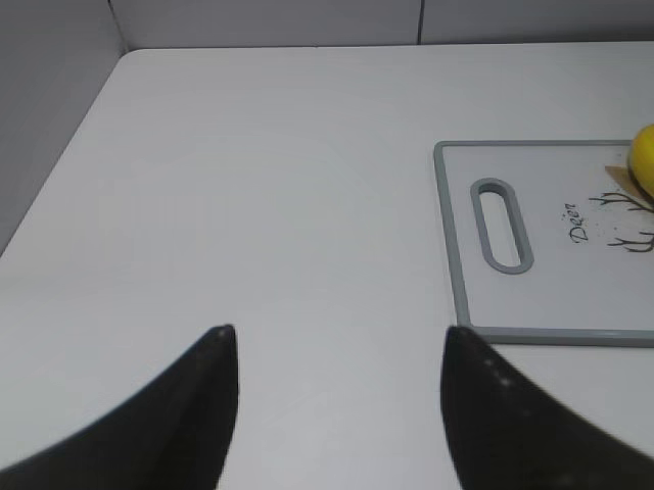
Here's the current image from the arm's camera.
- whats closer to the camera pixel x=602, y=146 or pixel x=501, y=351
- Pixel x=501, y=351
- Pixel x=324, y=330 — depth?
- Approximately 387 millimeters
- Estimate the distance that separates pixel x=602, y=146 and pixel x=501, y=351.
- Approximately 264 millimeters
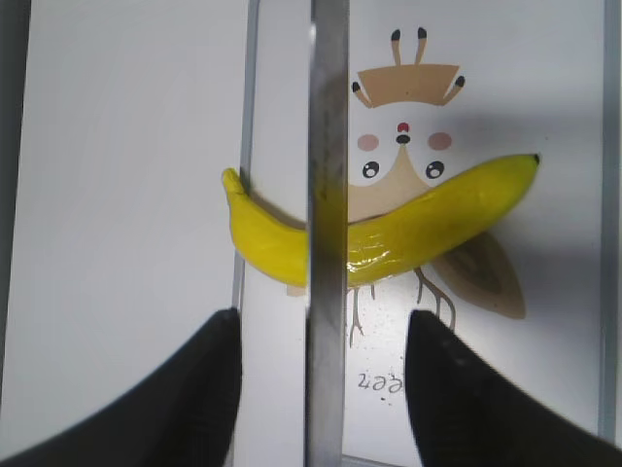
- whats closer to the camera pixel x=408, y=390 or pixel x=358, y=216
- Pixel x=408, y=390
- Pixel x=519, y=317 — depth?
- Approximately 266 millimeters
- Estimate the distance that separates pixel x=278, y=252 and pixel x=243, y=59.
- Approximately 144 millimeters
